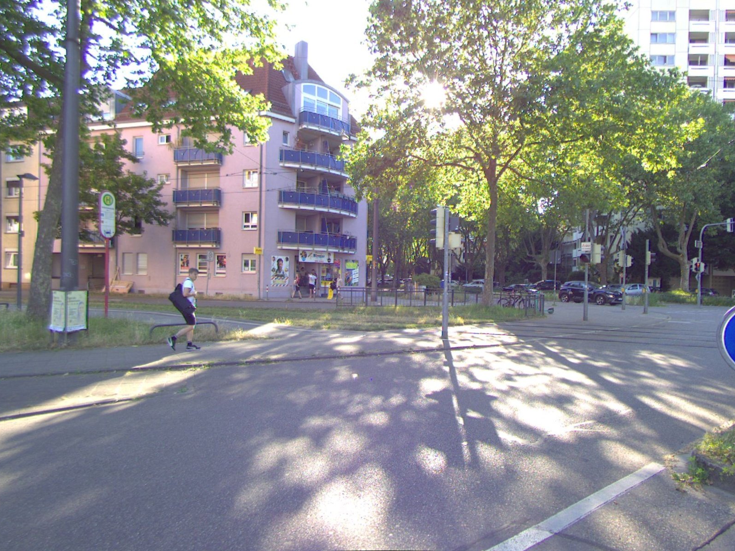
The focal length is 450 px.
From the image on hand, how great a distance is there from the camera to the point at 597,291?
1160 inches

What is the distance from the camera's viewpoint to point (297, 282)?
3016 centimetres

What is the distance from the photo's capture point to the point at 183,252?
32.8m

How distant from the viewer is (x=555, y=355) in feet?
30.4

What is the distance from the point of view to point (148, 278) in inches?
1322

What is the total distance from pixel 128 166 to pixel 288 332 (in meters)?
28.0

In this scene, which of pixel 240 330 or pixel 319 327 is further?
pixel 319 327

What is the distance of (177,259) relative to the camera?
3299 centimetres

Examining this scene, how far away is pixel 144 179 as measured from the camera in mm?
30208

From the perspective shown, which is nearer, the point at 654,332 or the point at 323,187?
the point at 654,332

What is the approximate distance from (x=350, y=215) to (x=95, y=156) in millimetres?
17805

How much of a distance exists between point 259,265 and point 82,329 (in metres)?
20.2

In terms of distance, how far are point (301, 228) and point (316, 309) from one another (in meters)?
16.0

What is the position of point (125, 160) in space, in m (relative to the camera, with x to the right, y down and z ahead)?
(-17.84, -8.12, 34.29)

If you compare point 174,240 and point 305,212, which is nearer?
point 174,240

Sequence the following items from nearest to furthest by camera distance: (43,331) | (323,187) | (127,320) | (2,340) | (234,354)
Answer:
(234,354) → (2,340) → (43,331) → (127,320) → (323,187)

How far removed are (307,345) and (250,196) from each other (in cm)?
2300

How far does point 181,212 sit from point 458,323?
25275mm

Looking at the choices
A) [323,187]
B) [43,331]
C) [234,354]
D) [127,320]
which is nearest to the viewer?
[234,354]

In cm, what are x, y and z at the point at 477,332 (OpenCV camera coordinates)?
(313, 156, 1279)

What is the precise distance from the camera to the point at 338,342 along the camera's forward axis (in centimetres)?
1060

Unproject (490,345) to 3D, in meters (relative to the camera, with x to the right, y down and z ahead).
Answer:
(2.89, 1.58, 10.45)

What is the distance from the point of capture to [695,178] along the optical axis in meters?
35.9
